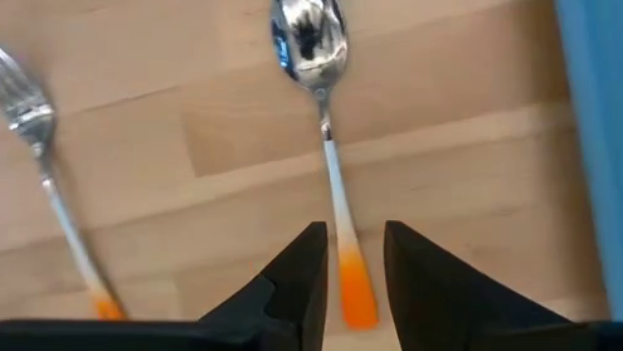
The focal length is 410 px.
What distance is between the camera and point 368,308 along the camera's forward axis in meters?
0.207

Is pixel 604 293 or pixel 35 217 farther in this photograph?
pixel 35 217

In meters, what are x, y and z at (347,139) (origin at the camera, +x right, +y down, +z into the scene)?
(0.018, -0.018, 0.196)

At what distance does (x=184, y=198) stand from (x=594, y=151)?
0.620ft

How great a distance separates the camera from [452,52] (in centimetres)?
18.5

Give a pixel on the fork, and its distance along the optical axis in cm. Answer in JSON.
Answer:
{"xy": [34, 142], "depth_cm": 21.3}

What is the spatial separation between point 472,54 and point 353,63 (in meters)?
0.055

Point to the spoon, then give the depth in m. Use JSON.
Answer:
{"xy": [322, 105], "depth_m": 0.195}

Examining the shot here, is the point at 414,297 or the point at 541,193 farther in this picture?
the point at 541,193

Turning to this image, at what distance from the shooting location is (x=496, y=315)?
2.37 inches

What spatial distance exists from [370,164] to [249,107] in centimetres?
6.5

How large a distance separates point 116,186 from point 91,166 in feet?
0.056

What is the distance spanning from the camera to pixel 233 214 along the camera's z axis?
8.19 inches

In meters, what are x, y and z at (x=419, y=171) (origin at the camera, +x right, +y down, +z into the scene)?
(0.052, -0.002, 0.195)

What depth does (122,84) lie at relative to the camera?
204 mm

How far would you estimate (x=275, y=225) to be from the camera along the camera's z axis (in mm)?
207

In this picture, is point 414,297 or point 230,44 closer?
point 414,297

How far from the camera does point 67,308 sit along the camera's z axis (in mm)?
226

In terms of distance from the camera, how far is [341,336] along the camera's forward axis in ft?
0.692
